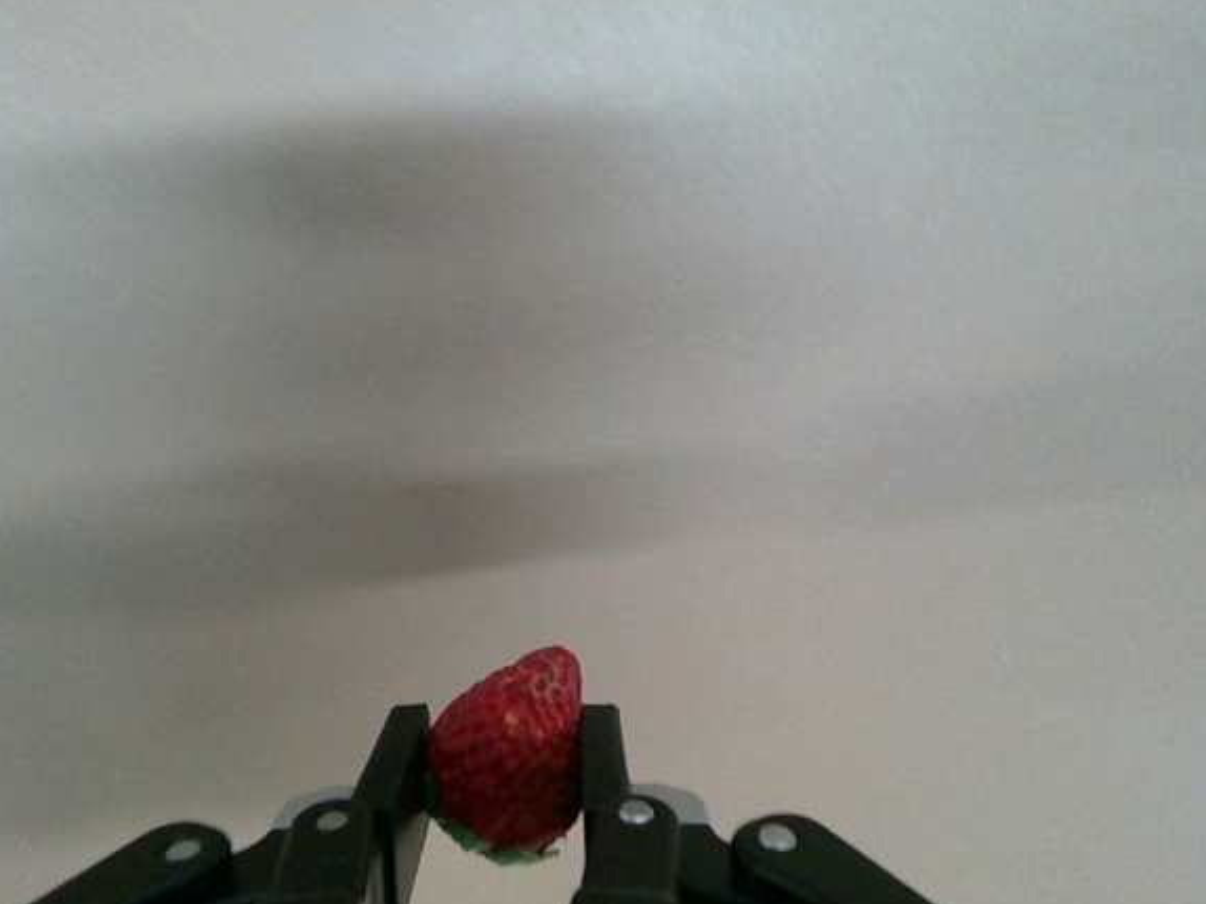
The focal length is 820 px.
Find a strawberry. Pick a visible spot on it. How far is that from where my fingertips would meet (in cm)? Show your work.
Where the fingertips would meet: pixel (504, 747), depth ≈ 16.4 cm
Strawberry: pixel (505, 766), depth ≈ 13.9 cm
Ahead = object depth - fingertip depth = 13.9 - 16.4 = -2.5 cm
Right of the fingertips ≈ 0.2 cm
Down from the fingertips ≈ -0.6 cm
Total distance = sqrt(ahead^2 + right^2 + down^2) = sqrt((-2.5)^2 + 0.2^2 + (-0.6)^2) = 2.6 cm
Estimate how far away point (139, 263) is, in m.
0.236
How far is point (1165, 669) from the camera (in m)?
0.302
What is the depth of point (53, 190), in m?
0.228
